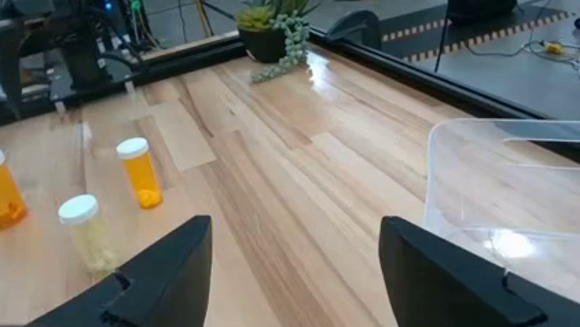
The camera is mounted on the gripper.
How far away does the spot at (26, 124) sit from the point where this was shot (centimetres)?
Maybe 62.5 cm.
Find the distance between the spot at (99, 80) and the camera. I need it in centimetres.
I'd estimate 67.2 cm.
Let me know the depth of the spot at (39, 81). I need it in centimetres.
It's roughly 71.8 cm from the lens.
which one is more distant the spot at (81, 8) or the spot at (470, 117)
The spot at (81, 8), it's more distant.
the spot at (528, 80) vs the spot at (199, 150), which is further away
The spot at (528, 80) is deeper.
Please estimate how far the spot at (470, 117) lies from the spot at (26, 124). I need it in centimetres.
It comes to 59.7 cm.
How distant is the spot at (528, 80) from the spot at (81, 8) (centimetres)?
Close to 247.4 cm.
